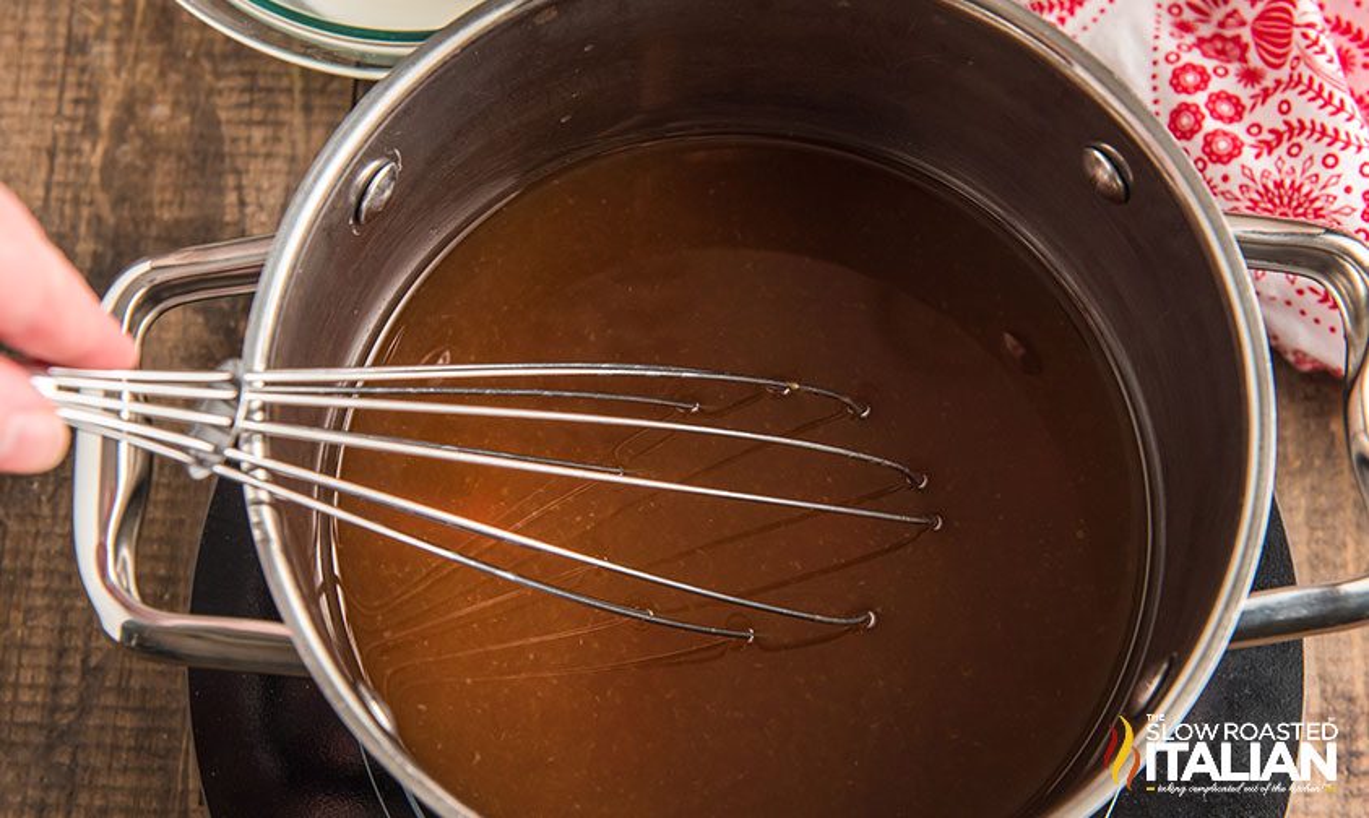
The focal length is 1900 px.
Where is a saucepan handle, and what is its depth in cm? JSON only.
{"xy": [130, 482], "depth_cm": 42.2}
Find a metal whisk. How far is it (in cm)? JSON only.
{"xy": [447, 390], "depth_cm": 42.1}
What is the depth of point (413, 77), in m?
0.434
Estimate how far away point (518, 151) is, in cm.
50.7
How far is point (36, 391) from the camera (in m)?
0.385
